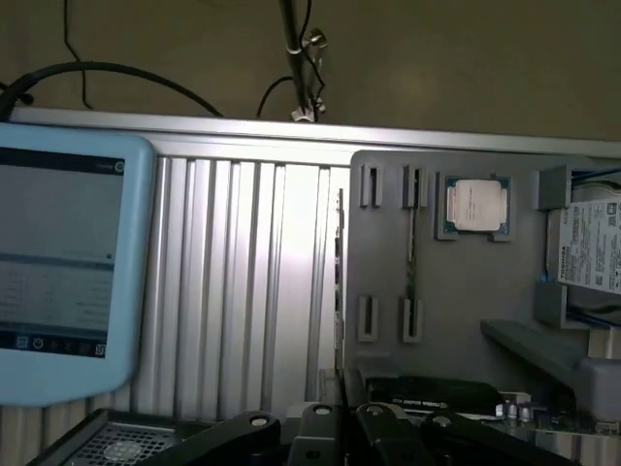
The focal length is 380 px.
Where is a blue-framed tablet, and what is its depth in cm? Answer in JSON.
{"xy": [76, 188], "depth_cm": 31.1}
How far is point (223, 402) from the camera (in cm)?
34.2
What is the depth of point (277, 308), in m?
0.341
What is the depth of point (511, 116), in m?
1.180
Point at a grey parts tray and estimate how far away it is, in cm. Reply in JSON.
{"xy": [473, 277], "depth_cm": 32.9}
